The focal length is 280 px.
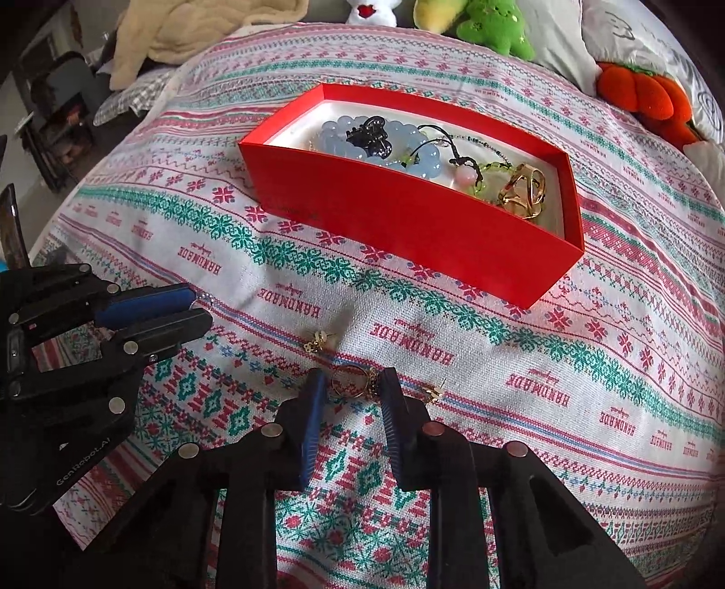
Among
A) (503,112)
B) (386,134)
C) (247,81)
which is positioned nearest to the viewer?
(386,134)

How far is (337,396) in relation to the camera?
122mm

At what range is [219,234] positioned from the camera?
15.6 centimetres

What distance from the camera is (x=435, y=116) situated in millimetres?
150

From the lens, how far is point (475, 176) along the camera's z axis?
129 millimetres

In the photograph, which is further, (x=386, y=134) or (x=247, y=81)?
(x=247, y=81)

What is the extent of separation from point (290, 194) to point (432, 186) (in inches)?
3.34

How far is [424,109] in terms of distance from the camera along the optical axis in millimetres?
149

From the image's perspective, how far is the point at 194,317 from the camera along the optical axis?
0.125 m

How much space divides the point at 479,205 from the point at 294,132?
0.127m

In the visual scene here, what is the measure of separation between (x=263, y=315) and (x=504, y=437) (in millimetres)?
139

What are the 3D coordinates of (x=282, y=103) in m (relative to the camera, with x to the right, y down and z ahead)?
(-0.076, -0.212, 0.227)

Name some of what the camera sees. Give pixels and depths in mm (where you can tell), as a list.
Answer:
- beige blanket [181,32]
- red box [408,222]: 129 mm
- black clip [369,134]: 133 mm
- gold ring [351,385]
- gold earring [316,341]: 133 mm
- orange pumpkin toy [643,97]

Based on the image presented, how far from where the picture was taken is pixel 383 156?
14.0 cm

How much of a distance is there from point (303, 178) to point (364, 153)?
1.38 inches

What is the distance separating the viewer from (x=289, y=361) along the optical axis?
0.434ft

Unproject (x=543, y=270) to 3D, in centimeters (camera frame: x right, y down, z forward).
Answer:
(8.8, -1.7, 10.8)
